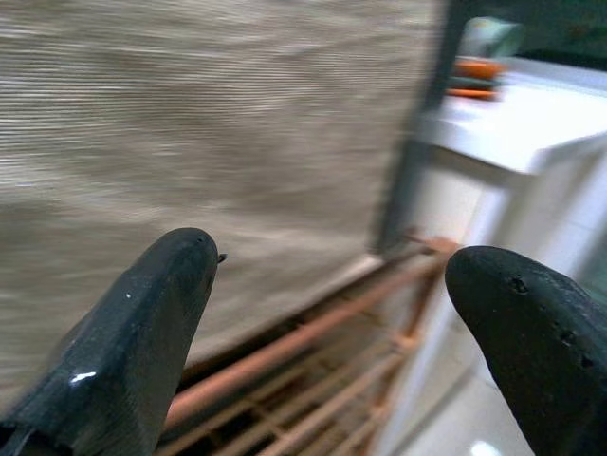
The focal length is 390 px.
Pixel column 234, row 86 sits 20.0 centimeters from the camera.
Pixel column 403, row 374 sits 63.7 centimeters from the camera.
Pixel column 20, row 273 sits 17.5 centimeters from the camera.
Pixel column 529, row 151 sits 43.4 centimeters from the camera.
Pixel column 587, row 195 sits 82.8 centimeters from the camera.
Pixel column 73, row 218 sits 17.5 centimeters from the camera.
